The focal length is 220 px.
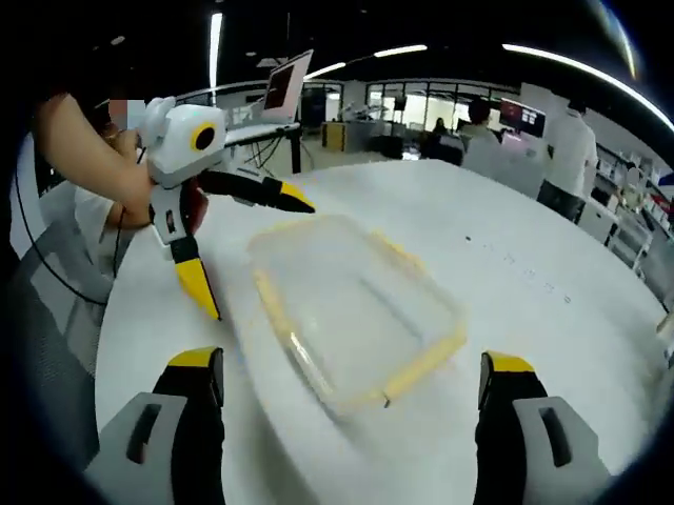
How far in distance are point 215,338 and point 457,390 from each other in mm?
229

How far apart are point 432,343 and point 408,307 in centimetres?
4.9

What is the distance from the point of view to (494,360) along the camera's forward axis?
0.08m

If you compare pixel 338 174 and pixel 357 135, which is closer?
pixel 338 174

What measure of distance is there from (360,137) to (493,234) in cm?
504.2

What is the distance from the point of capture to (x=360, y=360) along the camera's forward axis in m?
0.18

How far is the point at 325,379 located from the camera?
162mm

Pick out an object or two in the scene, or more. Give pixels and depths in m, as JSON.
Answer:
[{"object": "container", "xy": [358, 310], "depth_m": 0.223}]

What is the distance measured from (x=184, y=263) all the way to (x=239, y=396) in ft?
0.38

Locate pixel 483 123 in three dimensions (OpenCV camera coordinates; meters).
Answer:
(1.208, -1.148, 1.399)

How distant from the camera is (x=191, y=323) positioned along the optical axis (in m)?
0.19

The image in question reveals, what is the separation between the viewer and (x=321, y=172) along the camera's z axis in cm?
65.2

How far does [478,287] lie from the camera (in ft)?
0.81

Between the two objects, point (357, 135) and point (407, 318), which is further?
point (357, 135)

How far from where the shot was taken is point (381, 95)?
180.15 inches

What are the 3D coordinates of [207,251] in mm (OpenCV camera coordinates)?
(-211, -6, 301)

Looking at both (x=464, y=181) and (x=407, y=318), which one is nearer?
(x=407, y=318)

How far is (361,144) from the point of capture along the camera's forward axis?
4.73 metres
